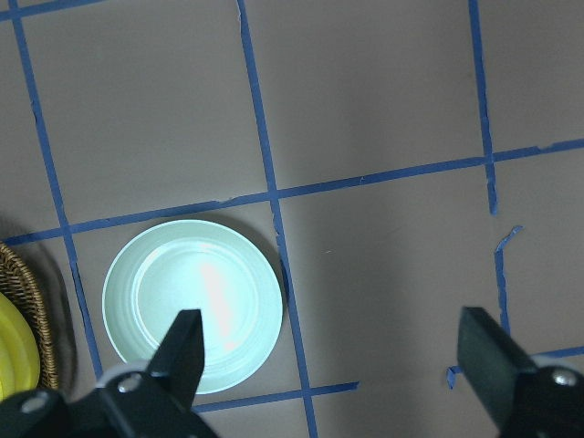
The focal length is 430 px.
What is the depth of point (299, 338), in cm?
49.6
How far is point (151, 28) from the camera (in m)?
0.448
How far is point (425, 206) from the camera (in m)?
0.472
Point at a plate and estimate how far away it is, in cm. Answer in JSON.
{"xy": [181, 265], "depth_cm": 47.9}
